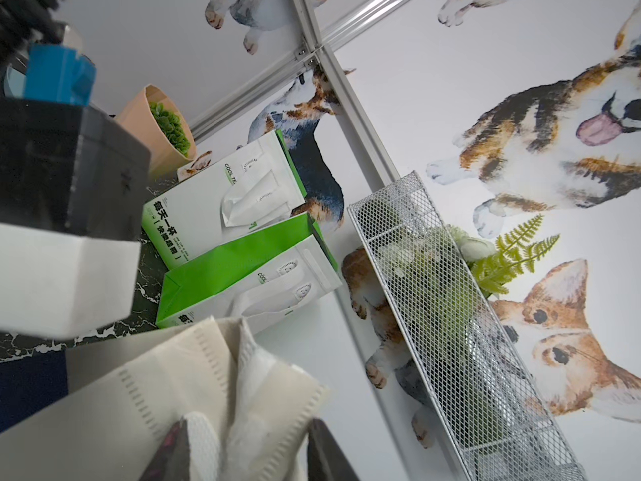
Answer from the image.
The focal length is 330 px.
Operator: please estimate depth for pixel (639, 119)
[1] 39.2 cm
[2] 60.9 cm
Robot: [2]
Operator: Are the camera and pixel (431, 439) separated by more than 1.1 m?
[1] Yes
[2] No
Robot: [2]
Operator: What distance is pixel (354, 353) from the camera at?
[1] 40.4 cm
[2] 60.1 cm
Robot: [2]
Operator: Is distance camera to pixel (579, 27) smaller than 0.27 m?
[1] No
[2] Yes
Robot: [1]
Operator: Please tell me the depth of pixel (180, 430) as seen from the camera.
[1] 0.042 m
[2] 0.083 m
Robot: [2]
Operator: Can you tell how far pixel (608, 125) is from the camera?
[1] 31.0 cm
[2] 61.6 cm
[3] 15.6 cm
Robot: [2]
